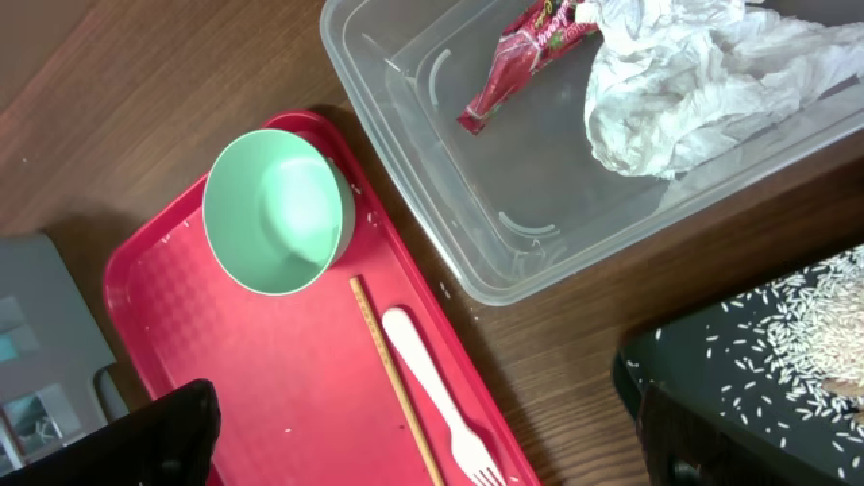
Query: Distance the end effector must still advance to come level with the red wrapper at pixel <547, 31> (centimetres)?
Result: about 23 cm
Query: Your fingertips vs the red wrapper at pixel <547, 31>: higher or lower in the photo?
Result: lower
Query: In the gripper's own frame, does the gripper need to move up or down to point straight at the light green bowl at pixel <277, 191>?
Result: down
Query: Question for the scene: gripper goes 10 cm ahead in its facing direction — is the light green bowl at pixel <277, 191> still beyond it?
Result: yes
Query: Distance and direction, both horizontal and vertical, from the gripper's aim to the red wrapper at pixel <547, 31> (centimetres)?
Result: right by 7 cm, up by 8 cm
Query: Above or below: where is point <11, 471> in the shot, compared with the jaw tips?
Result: below
